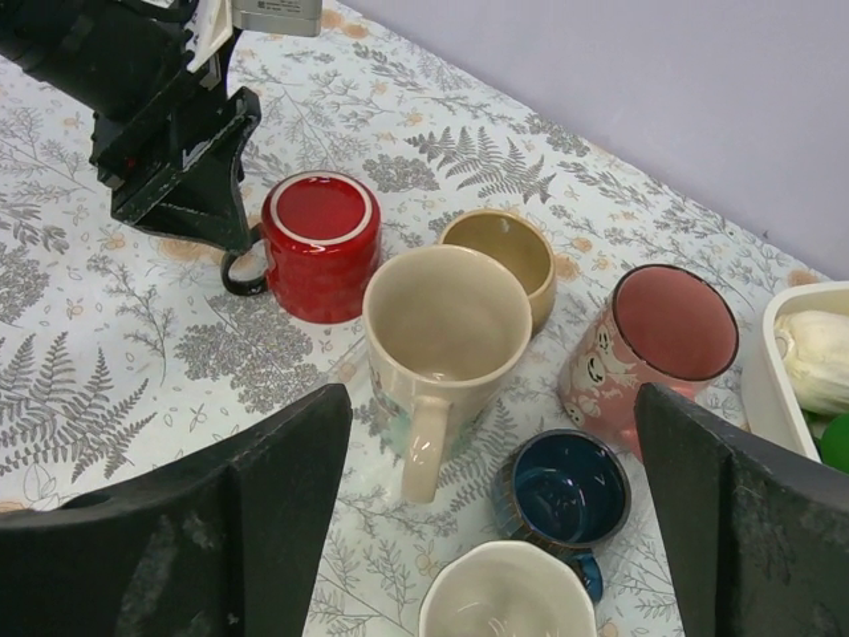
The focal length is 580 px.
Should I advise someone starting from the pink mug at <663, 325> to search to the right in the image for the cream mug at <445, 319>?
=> no
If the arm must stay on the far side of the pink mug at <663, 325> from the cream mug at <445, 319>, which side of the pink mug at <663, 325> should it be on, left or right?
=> right
